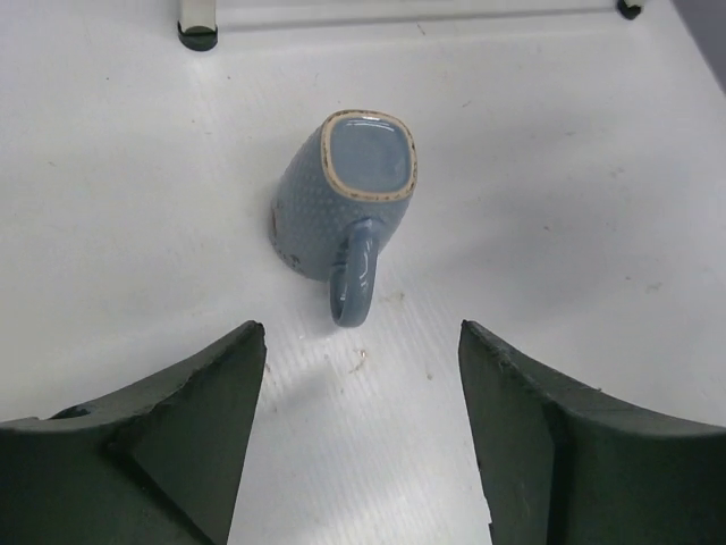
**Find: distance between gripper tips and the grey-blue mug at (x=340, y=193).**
6 centimetres

